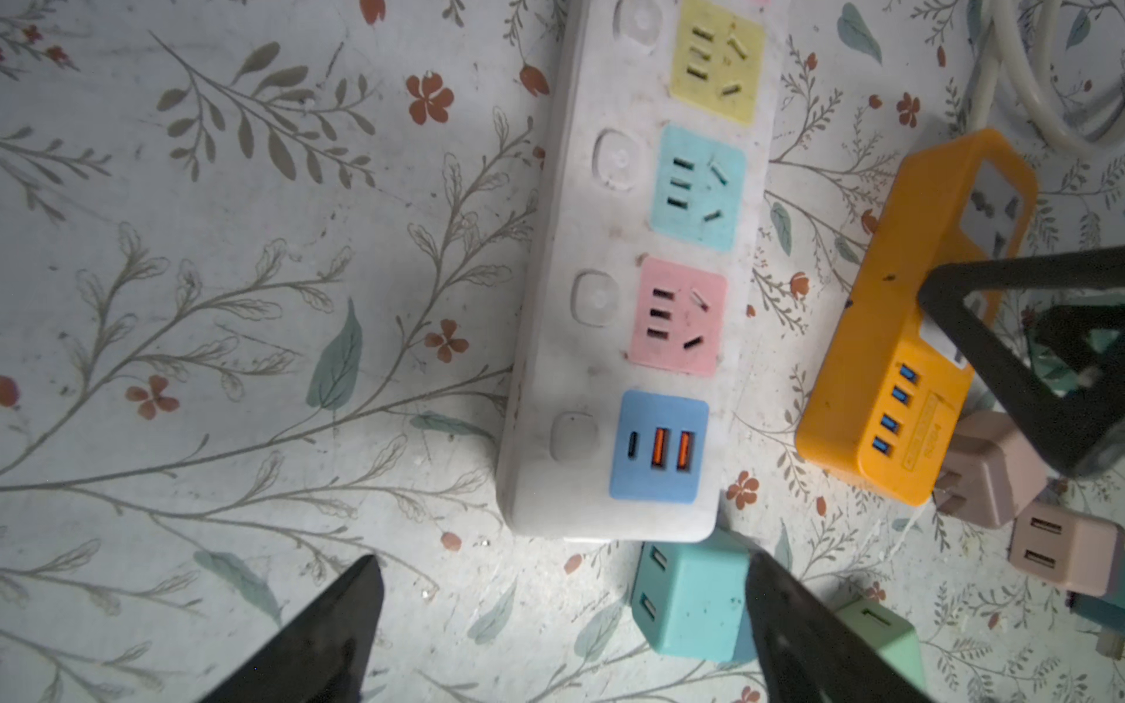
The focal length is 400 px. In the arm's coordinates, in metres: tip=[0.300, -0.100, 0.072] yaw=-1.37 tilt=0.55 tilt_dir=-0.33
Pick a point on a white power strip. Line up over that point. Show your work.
White power strip: pixel (623, 396)
Spot straight below the gripper: (533, 522)
Offset right in the picture ≈ 0.030 m
Offset up in the picture ≈ 0.037 m
Picture right, in the arm's axes = (cos(yaw), sin(yaw)) = (cos(-1.37), sin(-1.37)) = (0.199, -0.980)
Picture up, in the arm's axes = (-sin(yaw), cos(yaw)) = (0.980, 0.199)
Move = offset right × picture right + offset up × picture up = 0.030 × (0.199, -0.980) + 0.037 × (0.980, 0.199) = (0.042, -0.022) m
Goal = tip + move = (0.300, -0.100) + (0.042, -0.022) = (0.342, -0.122) m
Distance to move = √(0.042² + (-0.022)²) = 0.047 m
Lined up before the move (within 0.02 m)? 0.047 ≥ 0.02, so no
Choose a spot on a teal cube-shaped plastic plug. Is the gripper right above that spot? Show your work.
Teal cube-shaped plastic plug: pixel (689, 587)
Spot straight below the gripper: (533, 522)
Offset right in the picture ≈ 0.060 m
Offset up in the picture ≈ -0.032 m
Picture right, in the arm's axes = (cos(yaw), sin(yaw)) = (cos(-1.37), sin(-1.37)) = (0.199, -0.980)
Picture up, in the arm's axes = (-sin(yaw), cos(yaw)) = (0.980, 0.199)
Move = offset right × picture right + offset up × picture up = 0.060 × (0.199, -0.980) + (-0.032) × (0.980, 0.199) = (-0.019, -0.065) m
Goal = tip + move = (0.300, -0.100) + (-0.019, -0.065) = (0.281, -0.165) m
Distance to move = √((-0.019)² + (-0.065)²) = 0.068 m
Lined up (within 0.02 m)? 0.068 ≥ 0.02, so no
